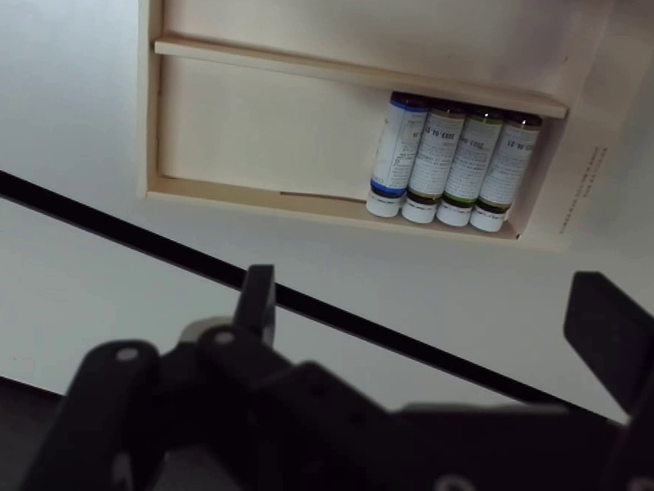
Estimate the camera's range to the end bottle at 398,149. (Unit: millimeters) 334 mm.
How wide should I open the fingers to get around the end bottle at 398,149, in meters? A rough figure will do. 0.02 m.
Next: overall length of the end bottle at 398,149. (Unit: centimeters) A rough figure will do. 8 cm.
